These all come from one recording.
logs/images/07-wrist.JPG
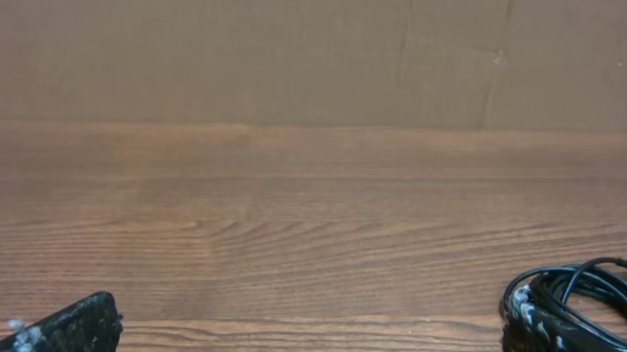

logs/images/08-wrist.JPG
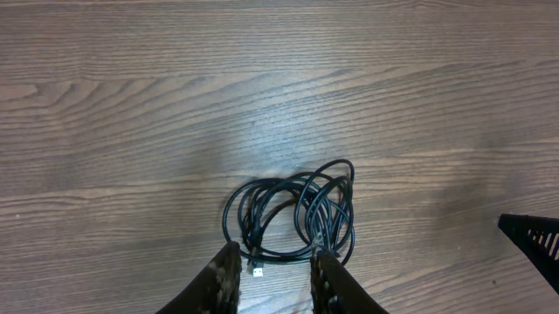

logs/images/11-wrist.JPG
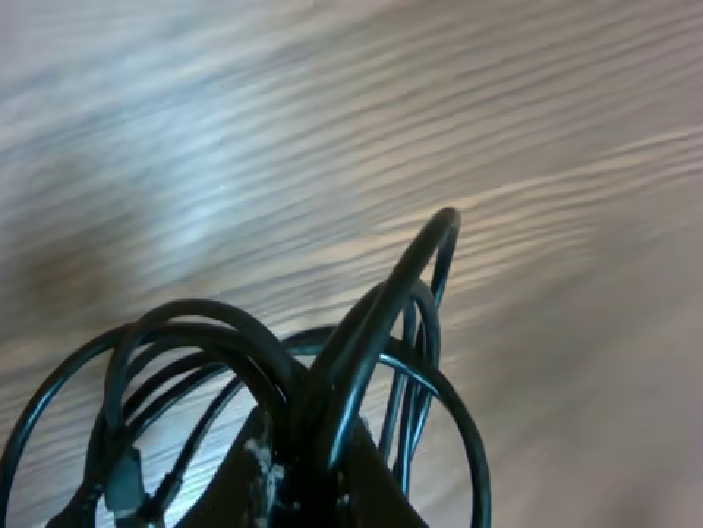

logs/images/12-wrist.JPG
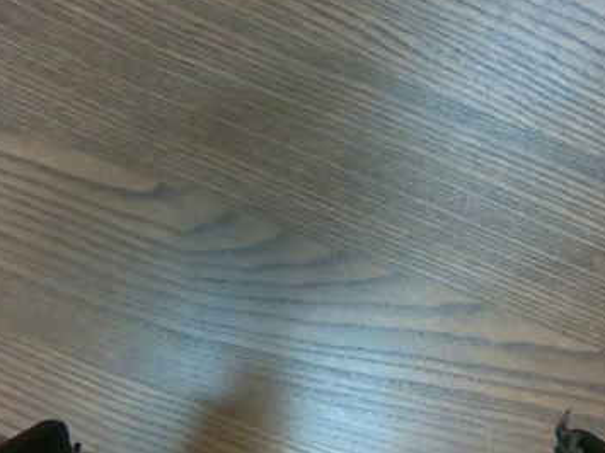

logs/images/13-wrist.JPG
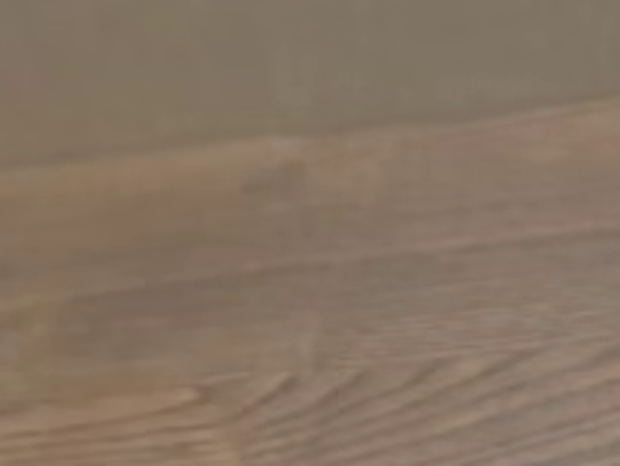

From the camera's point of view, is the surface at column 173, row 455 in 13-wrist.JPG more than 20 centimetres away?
Yep
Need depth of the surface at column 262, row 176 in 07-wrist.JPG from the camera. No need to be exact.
48 centimetres
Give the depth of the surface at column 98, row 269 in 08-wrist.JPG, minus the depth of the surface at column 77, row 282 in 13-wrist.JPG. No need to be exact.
-17 centimetres
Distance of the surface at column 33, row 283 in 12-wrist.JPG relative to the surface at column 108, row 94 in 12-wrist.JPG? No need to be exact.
12 centimetres
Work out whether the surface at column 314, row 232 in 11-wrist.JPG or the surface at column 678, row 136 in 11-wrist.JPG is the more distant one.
The surface at column 678, row 136 in 11-wrist.JPG
